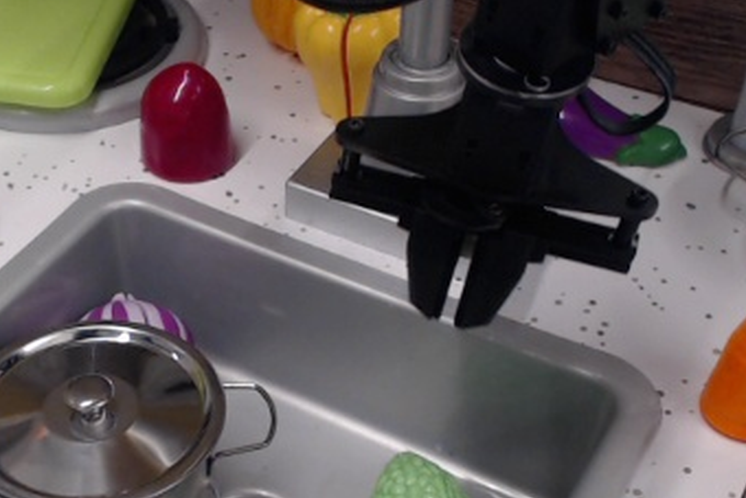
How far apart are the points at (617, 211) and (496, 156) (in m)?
0.043
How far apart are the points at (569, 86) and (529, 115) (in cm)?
1.7
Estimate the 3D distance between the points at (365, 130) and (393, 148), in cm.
1.2
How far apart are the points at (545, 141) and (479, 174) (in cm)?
2.5
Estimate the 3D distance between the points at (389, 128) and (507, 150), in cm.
4.3
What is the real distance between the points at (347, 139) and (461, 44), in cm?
5.4
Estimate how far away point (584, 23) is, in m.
0.372
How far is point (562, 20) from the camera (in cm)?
36.3
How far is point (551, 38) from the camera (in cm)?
36.8
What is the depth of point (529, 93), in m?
0.378
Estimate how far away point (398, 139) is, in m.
0.429
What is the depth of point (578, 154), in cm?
43.0
